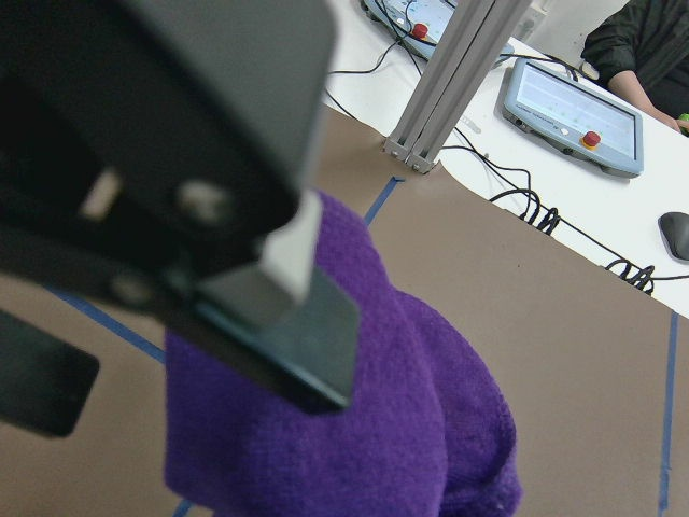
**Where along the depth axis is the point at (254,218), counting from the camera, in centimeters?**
Around 6.4 cm.

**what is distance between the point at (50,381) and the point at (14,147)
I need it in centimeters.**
Around 9.3 cm.

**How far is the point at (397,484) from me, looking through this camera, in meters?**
Around 0.127 m.

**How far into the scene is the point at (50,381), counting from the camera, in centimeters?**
Around 13.5 cm.

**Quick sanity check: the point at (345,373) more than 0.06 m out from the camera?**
Yep.

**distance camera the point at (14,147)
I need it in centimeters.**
Around 6.4 cm.

